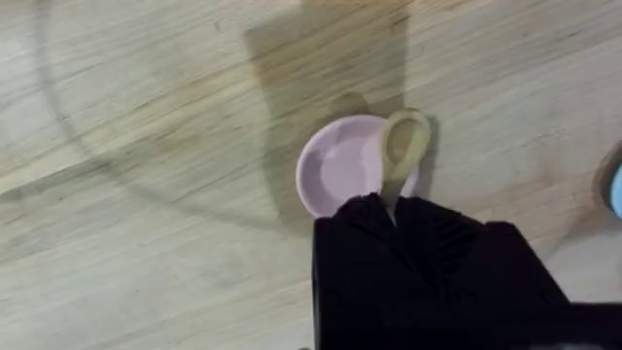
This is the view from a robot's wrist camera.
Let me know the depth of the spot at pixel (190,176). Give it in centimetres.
22.9 centimetres.
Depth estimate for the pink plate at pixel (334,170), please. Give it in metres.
0.231 metres.
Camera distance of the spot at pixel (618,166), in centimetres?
24.9 centimetres.
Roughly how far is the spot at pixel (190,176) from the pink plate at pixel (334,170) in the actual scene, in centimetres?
9.3 centimetres.
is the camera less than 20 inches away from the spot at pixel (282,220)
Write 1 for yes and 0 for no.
1
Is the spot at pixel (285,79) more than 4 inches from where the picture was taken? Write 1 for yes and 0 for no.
1
